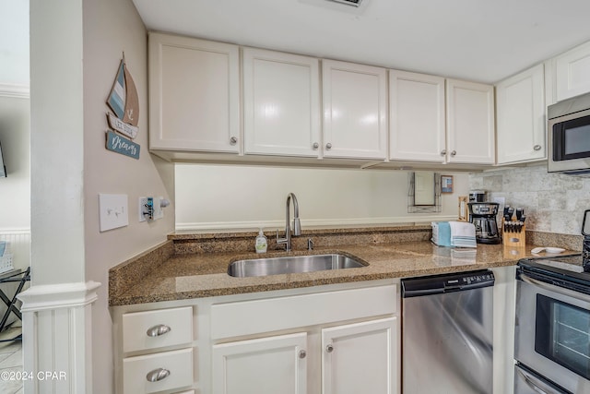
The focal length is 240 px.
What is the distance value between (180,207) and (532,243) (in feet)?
9.26

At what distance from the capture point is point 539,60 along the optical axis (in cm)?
151

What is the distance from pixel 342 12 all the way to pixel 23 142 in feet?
10.7

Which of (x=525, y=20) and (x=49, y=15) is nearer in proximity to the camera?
(x=49, y=15)

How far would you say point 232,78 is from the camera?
4.31 feet

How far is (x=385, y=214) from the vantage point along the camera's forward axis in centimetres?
231

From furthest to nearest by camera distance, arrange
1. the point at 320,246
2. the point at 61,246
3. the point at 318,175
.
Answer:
the point at 318,175
the point at 320,246
the point at 61,246

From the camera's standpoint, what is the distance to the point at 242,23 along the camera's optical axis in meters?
1.18

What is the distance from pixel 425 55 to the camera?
4.80ft

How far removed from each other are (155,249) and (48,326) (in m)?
0.54

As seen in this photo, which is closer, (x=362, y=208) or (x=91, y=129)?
(x=91, y=129)

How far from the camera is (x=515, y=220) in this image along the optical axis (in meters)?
1.76

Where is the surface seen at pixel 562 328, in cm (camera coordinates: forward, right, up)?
(112, 128, -62)

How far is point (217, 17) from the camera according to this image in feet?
3.76

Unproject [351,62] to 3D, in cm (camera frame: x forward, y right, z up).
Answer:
(152, 37, 87)

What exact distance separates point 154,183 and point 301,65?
1.09 meters

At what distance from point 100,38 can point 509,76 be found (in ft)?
7.88

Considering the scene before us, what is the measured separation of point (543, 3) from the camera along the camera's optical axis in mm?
1070

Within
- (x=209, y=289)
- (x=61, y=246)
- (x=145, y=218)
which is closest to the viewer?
(x=61, y=246)

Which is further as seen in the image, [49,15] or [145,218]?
[145,218]

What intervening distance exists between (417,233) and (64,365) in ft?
7.00

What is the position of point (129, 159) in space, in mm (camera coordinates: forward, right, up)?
(1014, -713, 163)

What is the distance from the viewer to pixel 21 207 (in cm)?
239
